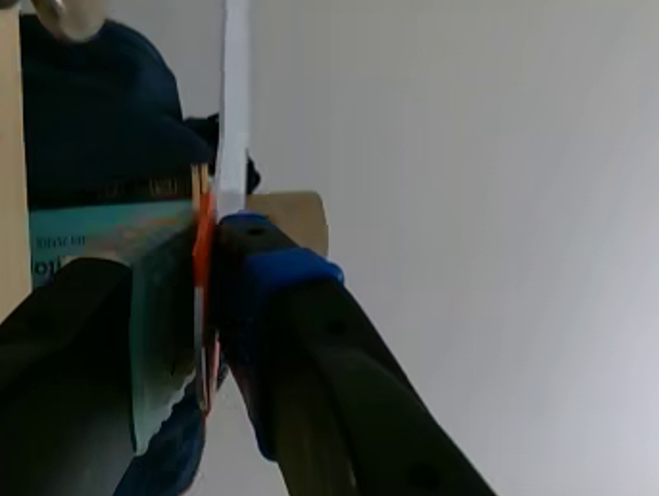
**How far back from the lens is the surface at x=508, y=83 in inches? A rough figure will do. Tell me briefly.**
The depth is 41 inches.

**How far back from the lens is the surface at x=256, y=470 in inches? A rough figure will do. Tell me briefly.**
The depth is 62 inches.

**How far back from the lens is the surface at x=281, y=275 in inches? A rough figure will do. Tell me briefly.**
The depth is 4 inches.

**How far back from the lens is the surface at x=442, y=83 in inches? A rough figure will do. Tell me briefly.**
The depth is 41 inches.

